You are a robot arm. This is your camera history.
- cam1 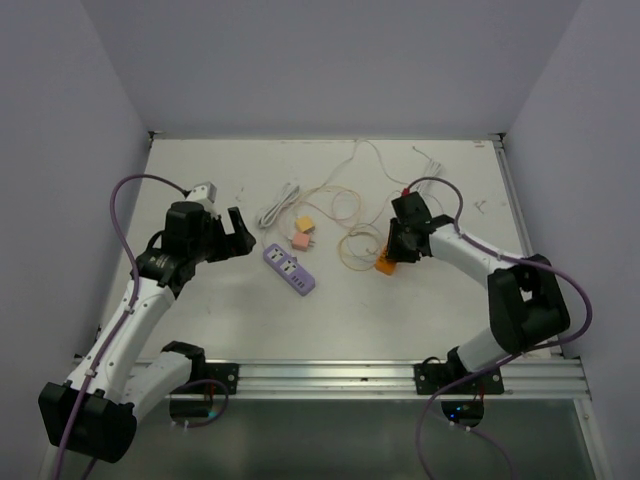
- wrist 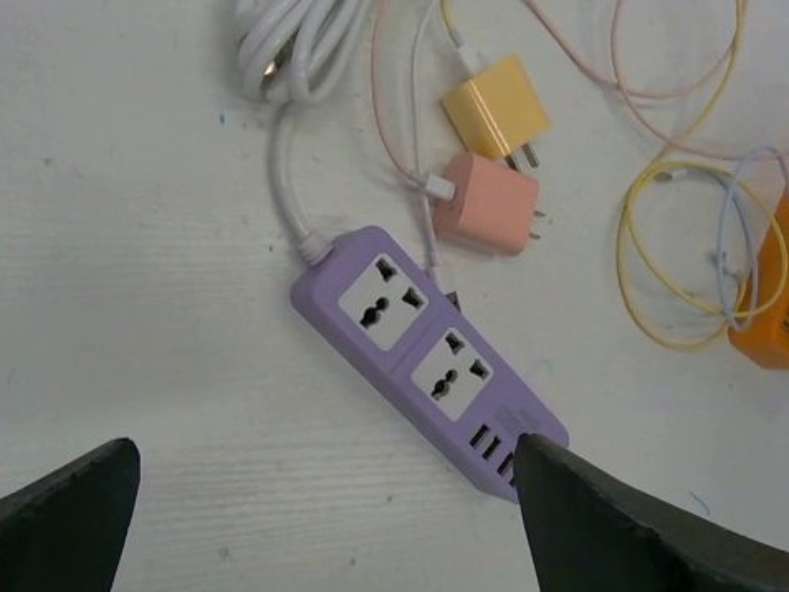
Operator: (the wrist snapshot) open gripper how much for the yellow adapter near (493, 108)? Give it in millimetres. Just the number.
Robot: 44
